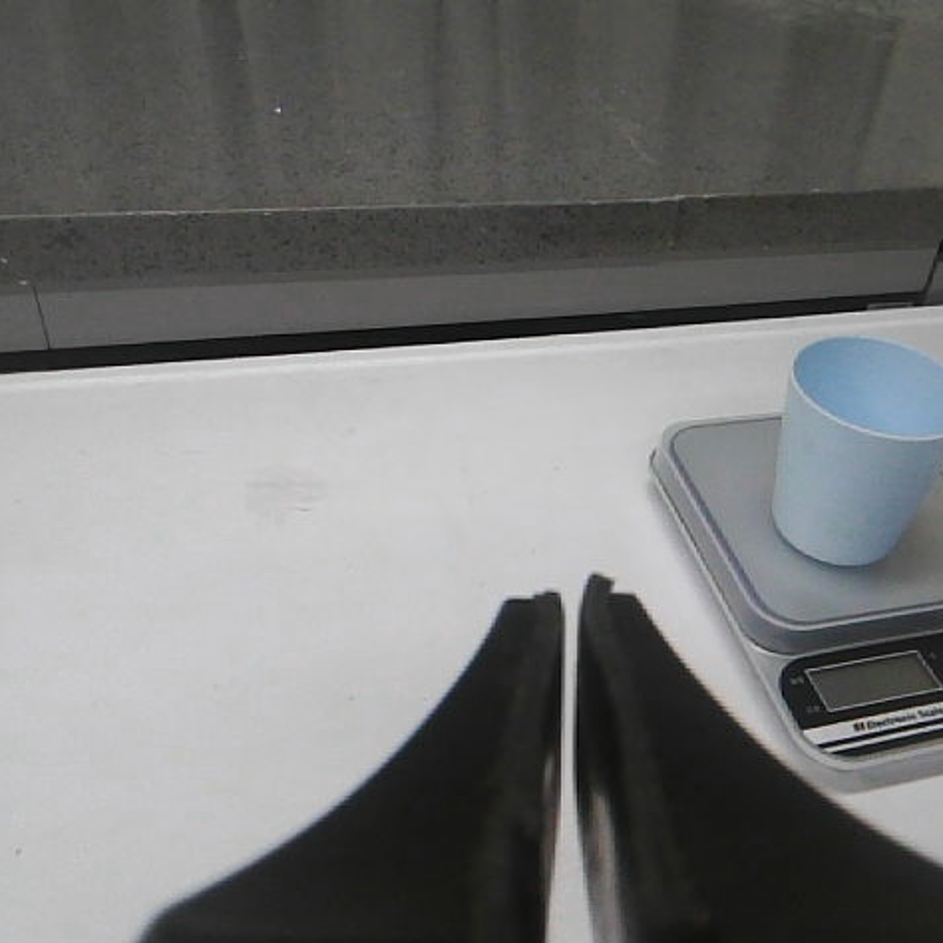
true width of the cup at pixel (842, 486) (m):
0.065
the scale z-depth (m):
0.423
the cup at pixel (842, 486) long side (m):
0.101
